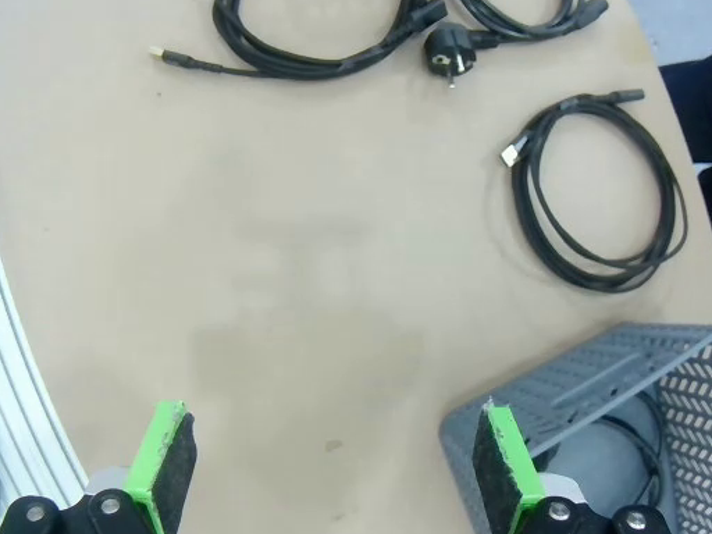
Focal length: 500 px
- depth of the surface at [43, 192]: 32.3 centimetres
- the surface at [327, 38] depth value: 35.6 centimetres
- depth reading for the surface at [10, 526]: 7.3 centimetres
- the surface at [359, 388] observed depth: 35.7 centimetres
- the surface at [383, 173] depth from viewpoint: 36.1 centimetres
